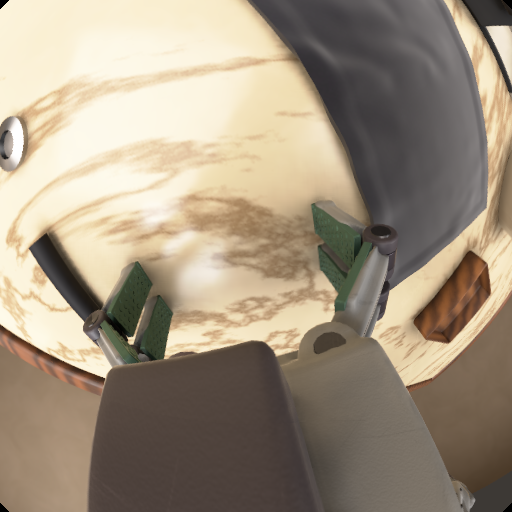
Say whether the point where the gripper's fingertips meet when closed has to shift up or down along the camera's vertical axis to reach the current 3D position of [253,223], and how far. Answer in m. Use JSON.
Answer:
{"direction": "up", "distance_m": 0.025}

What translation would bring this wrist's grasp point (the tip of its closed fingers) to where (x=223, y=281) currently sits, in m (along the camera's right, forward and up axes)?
(-0.007, 0.006, -0.011)

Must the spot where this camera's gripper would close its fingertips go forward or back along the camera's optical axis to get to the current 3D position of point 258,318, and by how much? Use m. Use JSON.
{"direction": "forward", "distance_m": 0.032}

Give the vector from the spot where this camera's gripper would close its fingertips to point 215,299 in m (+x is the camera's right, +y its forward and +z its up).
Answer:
(-0.014, 0.014, -0.025)

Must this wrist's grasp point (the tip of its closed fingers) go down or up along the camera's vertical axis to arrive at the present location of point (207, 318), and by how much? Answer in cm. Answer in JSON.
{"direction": "down", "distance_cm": 4.3}

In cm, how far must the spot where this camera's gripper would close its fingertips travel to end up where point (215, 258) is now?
1.2

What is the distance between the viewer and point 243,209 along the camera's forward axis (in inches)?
4.61

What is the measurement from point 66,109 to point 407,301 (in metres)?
0.337

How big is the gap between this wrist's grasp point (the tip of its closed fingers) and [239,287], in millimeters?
20

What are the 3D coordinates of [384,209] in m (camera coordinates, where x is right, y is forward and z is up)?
(0.085, 0.122, 0.031)

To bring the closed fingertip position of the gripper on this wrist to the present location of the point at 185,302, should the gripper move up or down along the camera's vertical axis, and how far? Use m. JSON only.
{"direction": "down", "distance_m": 0.028}

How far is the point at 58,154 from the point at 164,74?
0.076m

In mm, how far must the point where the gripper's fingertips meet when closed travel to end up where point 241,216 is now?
33

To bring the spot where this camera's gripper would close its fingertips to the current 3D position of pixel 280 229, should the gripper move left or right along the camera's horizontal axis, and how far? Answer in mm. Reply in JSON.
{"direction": "right", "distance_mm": 30}

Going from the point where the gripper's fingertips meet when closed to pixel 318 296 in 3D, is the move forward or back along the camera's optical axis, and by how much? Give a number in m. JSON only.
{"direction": "forward", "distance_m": 0.029}

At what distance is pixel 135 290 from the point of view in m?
0.111

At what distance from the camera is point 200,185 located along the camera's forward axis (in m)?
0.106

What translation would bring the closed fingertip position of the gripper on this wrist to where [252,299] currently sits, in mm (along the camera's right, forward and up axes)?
(12, 19, -26)

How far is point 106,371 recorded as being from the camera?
19.1cm

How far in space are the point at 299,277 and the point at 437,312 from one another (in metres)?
0.214
